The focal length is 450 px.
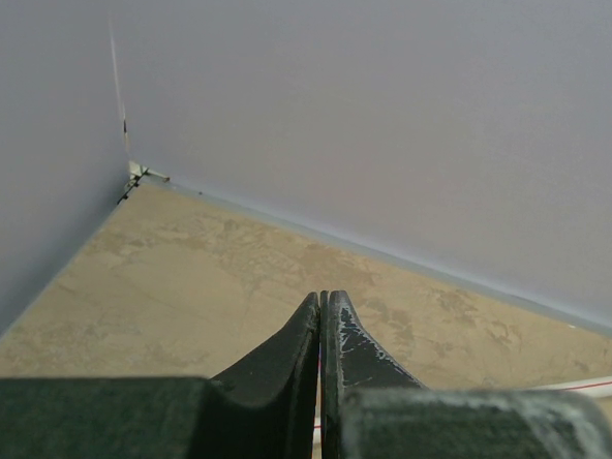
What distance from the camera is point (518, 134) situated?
1.591ft

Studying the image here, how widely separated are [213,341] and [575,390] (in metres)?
0.467

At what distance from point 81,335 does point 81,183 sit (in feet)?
0.667

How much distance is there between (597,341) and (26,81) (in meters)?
0.795

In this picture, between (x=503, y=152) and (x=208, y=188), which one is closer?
(x=503, y=152)

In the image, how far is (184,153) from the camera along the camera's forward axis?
665mm

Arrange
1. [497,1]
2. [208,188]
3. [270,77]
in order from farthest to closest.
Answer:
[208,188]
[270,77]
[497,1]

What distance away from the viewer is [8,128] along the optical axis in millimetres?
463

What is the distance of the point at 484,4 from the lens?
407mm

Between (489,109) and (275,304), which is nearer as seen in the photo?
(489,109)

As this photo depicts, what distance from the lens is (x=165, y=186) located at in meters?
0.690

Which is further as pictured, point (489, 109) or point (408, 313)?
point (408, 313)

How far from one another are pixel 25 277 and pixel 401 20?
20.37 inches

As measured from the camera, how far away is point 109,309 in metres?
0.544

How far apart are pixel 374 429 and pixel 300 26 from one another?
0.506 metres

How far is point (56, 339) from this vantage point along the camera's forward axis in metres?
0.511

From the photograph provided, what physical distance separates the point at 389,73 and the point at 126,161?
16.78 inches

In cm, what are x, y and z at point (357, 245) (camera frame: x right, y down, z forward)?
(7.9, 2.4, 67.4)

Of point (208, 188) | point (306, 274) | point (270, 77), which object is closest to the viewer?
point (270, 77)

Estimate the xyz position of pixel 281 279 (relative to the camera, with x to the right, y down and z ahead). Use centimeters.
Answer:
(-3.1, 6.8, 61.1)

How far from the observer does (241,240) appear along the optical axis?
2.113 ft

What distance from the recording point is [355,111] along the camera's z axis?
52.9 centimetres

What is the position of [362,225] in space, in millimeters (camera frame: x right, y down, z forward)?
(85, -5, 658)
